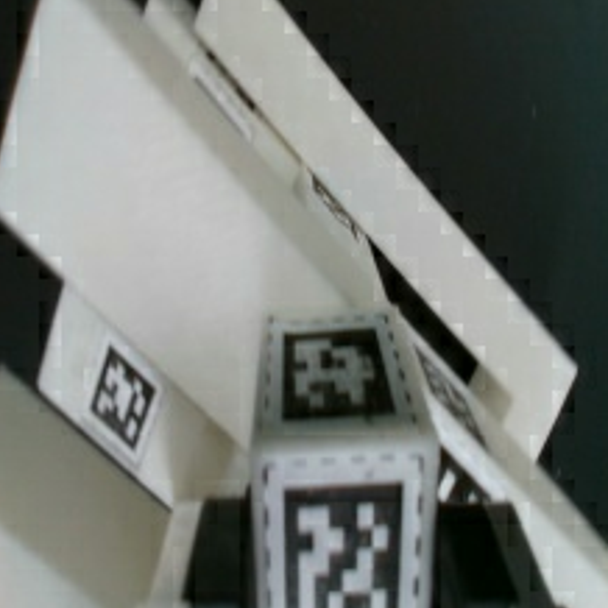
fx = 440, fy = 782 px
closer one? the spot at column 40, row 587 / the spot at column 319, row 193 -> Looks like the spot at column 40, row 587.
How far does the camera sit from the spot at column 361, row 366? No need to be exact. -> About 8 cm.
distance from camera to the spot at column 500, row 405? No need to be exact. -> Close to 19 cm.
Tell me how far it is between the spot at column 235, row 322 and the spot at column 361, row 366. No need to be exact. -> 4 cm or so.
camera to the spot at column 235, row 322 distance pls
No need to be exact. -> I'd say 11 cm.
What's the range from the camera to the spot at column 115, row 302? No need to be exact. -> The spot at column 115, row 302 sits about 11 cm away.
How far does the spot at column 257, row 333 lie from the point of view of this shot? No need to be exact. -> Approximately 11 cm.
